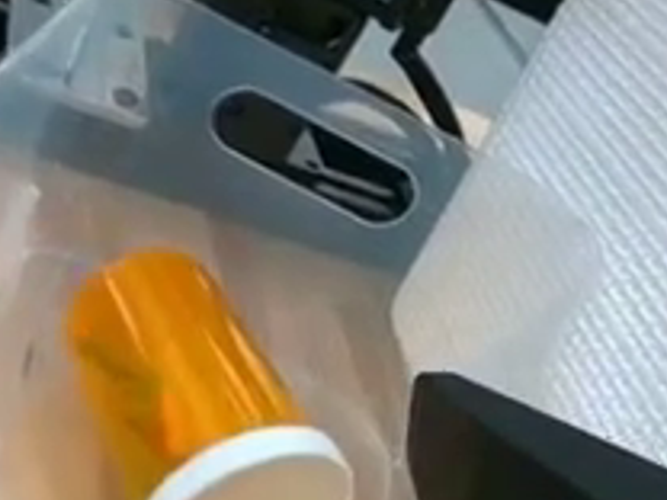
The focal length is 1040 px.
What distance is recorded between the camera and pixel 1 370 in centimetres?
24.7

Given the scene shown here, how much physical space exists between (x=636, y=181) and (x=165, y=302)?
116 millimetres

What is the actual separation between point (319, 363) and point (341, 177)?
6.9 centimetres

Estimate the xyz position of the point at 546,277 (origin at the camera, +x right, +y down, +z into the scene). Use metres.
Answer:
(0.052, 0.007, 0.287)

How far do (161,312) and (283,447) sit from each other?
1.87 inches

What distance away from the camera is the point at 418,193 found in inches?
13.67

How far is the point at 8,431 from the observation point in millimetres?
234

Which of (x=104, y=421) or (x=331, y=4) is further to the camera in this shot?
(x=331, y=4)

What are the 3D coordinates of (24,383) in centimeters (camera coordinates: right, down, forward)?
(-7.6, 3.3, 24.8)

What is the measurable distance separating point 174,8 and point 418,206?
0.334 ft

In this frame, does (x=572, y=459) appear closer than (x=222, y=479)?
Yes

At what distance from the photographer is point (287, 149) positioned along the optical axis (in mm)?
348

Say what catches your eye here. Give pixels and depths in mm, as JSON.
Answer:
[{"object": "orange pill bottle", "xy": [203, 424], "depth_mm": 209}]

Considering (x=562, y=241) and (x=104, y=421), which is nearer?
(x=104, y=421)

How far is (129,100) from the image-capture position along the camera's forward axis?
1.068 feet

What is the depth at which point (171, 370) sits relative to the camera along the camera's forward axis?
22.0cm

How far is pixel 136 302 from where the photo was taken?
0.771 feet

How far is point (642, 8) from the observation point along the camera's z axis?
284 mm
